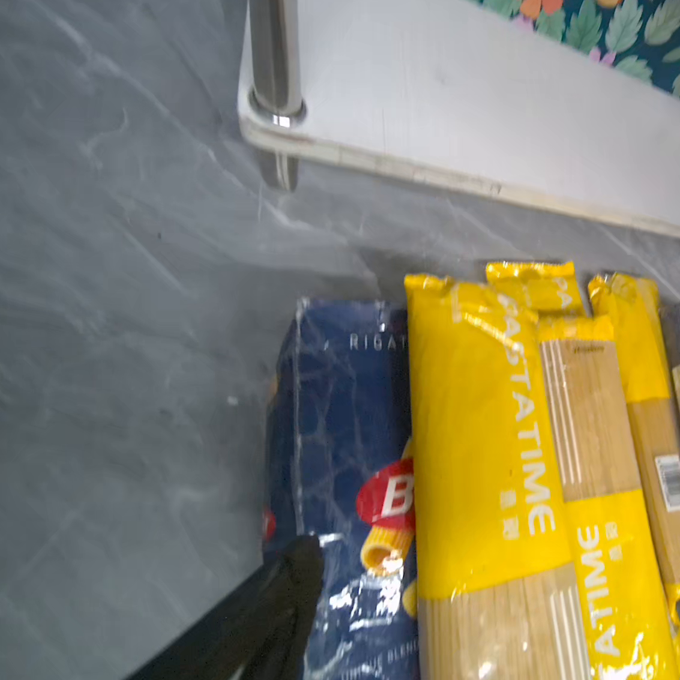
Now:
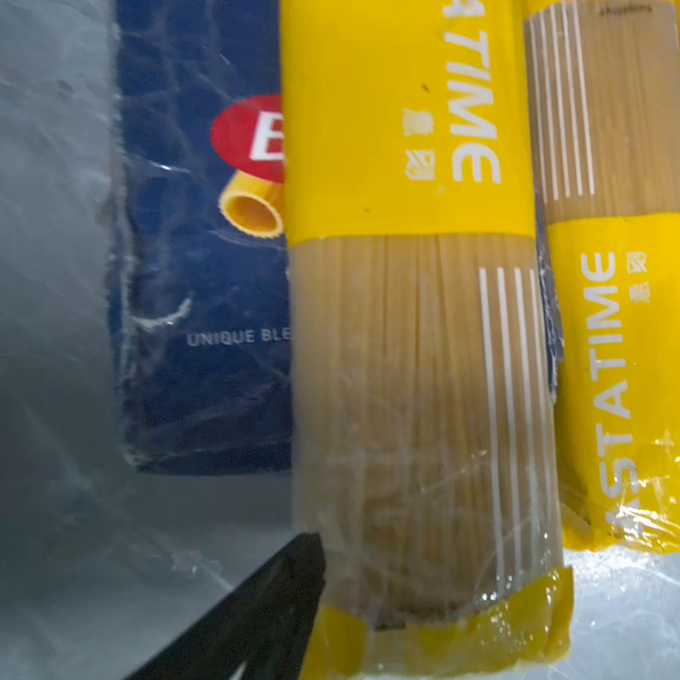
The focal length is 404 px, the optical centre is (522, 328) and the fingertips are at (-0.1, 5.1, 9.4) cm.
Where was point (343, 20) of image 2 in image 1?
[461, 434]
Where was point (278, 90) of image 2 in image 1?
[398, 459]
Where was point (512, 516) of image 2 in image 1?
out of view
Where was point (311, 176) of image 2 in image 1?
[447, 551]
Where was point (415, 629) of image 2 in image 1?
out of view
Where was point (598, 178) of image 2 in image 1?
[582, 469]
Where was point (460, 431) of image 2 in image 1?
out of view
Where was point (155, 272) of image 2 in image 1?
[320, 628]
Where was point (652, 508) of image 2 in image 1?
out of view
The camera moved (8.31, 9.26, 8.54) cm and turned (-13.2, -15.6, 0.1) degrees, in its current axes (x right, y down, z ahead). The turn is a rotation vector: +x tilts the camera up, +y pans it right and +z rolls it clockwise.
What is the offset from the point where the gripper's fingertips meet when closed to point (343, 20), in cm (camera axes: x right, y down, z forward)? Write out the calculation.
Match in image 1: (461, 434)
Lens distortion: small, but non-square pixels can throw off triangulation
Depth by eye: about 12.7 cm
Right of the camera: about -5.6 cm
Down from the camera: about -9.1 cm
From the fingertips = (right, down, depth) - fingertips = (-5.6, -9.1, 12.7) - (-0.1, 5.1, 9.4) = (-5.5, -14.2, 3.3) cm
Would closing now pinch that exact spot? no
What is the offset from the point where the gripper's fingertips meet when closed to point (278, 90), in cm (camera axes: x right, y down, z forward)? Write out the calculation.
Match in image 1: (398, 459)
Lens distortion: small, but non-square pixels can throw off triangulation
Depth by eye: about 14.5 cm
Right of the camera: about -8.8 cm
Down from the camera: about -8.0 cm
From the fingertips = (right, down, depth) - fingertips = (-8.8, -8.0, 14.5) - (-0.1, 5.1, 9.4) = (-8.7, -13.1, 5.1) cm
Would closing now pinch that exact spot? no
